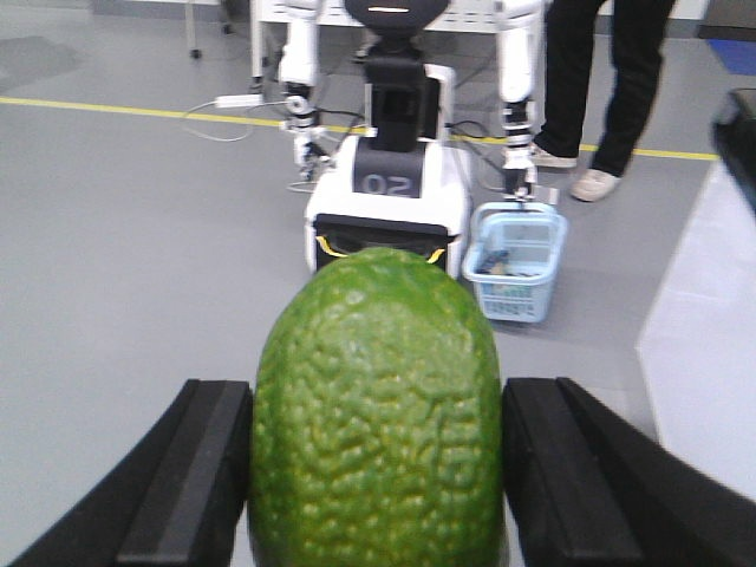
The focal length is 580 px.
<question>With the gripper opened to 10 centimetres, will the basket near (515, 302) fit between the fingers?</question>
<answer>nope</answer>
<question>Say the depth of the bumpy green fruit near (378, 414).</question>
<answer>9.9 centimetres</answer>
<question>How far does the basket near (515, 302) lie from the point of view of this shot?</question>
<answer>159.8 centimetres</answer>
